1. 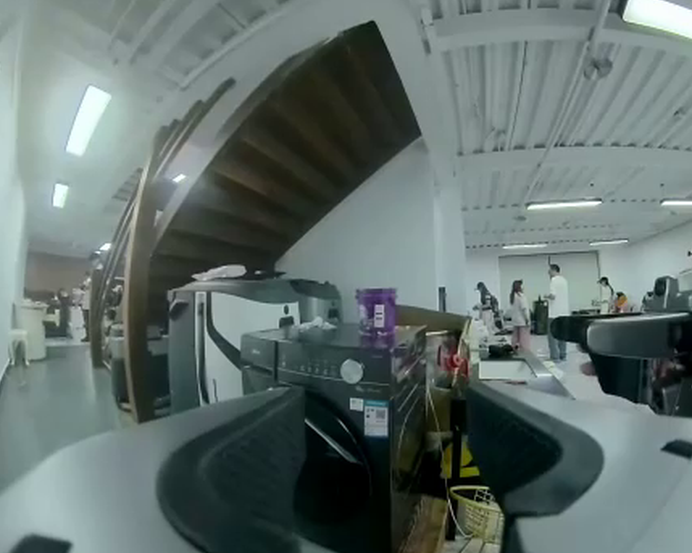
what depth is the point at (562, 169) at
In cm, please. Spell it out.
Two hundred twenty-five centimetres
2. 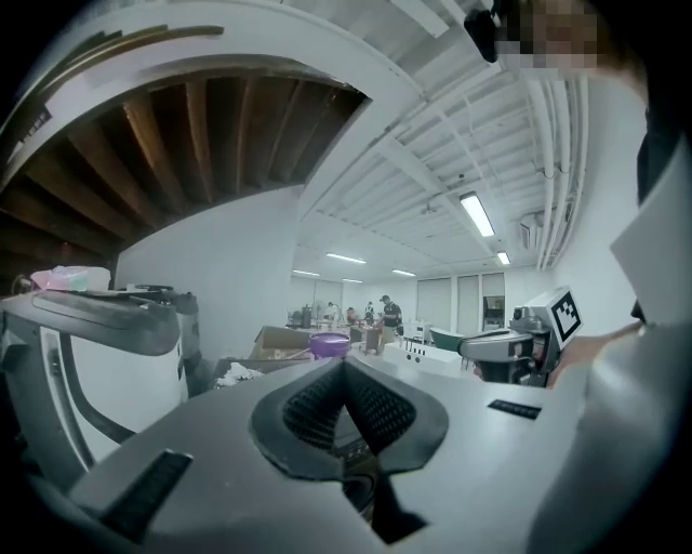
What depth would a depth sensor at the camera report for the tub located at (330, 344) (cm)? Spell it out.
Fifty-six centimetres
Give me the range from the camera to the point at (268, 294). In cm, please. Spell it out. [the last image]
One hundred fifty-two centimetres
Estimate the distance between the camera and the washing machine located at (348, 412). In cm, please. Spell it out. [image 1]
Sixty-three centimetres
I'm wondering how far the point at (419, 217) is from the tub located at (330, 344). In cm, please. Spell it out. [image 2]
Two hundred sixty-two centimetres
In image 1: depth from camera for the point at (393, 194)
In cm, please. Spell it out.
Two hundred twelve centimetres
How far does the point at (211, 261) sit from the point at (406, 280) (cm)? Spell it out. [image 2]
Five hundred seventy-six centimetres
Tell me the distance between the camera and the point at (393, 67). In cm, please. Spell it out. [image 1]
One hundred thirty-four centimetres
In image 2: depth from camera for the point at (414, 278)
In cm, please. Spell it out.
Five hundred seventy-one centimetres
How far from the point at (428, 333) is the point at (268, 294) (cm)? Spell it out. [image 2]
Five hundred forty-two centimetres
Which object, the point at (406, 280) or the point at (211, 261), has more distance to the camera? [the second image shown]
The point at (406, 280)
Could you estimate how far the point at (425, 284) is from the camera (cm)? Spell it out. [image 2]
Five hundred sixty-two centimetres
